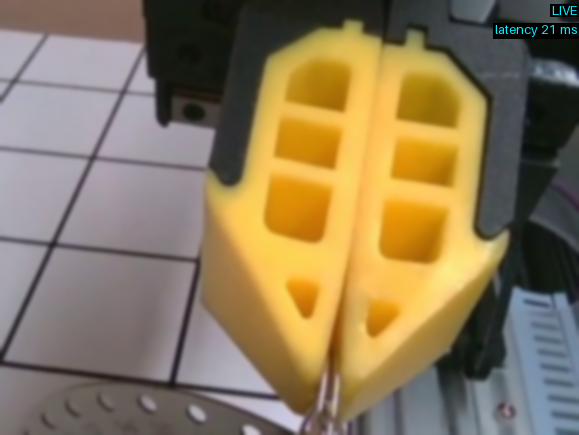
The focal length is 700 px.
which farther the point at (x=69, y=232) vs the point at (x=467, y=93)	The point at (x=69, y=232)
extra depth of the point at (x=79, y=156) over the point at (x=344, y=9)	0.402 m
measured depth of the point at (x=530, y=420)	0.387 m
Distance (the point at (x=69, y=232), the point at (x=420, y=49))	0.384 m
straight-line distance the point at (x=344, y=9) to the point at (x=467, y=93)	0.027 m
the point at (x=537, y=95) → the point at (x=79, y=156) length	0.432 m
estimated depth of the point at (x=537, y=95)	0.159 m
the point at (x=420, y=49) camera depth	0.127 m
